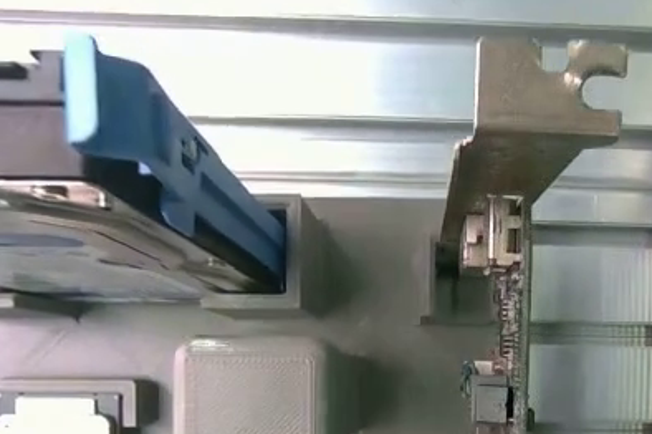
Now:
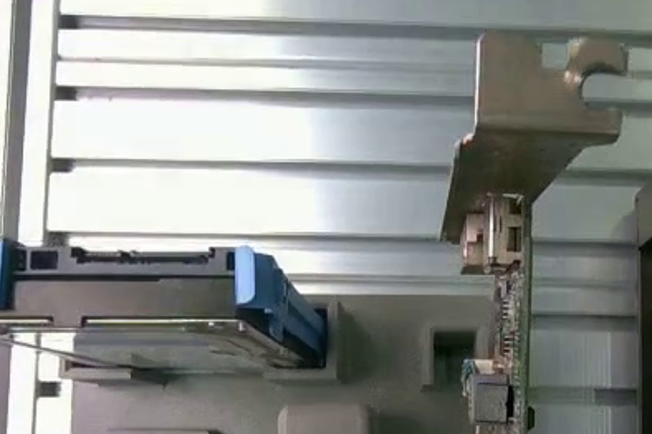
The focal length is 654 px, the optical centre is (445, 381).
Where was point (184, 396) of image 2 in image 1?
[103, 333]
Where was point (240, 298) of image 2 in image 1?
[73, 133]
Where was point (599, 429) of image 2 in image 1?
[651, 379]
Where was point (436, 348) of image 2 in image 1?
[438, 269]
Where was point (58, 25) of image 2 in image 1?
out of view
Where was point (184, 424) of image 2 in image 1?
[103, 371]
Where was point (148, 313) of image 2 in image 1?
out of view
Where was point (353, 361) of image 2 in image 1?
[326, 287]
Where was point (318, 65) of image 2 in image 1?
out of view
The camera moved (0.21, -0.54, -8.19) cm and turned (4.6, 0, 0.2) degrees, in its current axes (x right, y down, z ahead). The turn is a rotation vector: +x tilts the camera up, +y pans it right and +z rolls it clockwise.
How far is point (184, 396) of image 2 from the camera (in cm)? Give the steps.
Match in image 1: (103, 333)
Lens distortion: small
Without the rotation = (103, 333) rotated by (-4.6, 0, -0.2) degrees = (104, 387)
Parallax in x = 104 - 184 = -80 px
Pixels from centre = 104 - 445 = -341 px
Depth = (focal length · move right - pixels from centre · move ahead) / parallax = (654 · 0.21 - (-341) · (-8.19)) / (-80) = (137.34 - 2792.79) / (-80) = -2655.45 / (-80) = 33.2 cm
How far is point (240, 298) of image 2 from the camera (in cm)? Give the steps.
Match in image 1: (73, 133)
Lens distortion: small
Without the rotation = (73, 133) rotated by (-4.6, 0, -0.2) degrees = (82, 193)
Parallax in x = 82 - 240 = -158 px
Pixels from centre = 82 - 445 = -363 px
Depth = (focal length · move right - pixels from centre · move ahead) / parallax = (654 · 0.21 - (-363) · (-8.19)) / (-158) = (137.34 - 2972.97) / (-158) = -2835.63 / (-158) = 17.9 cm
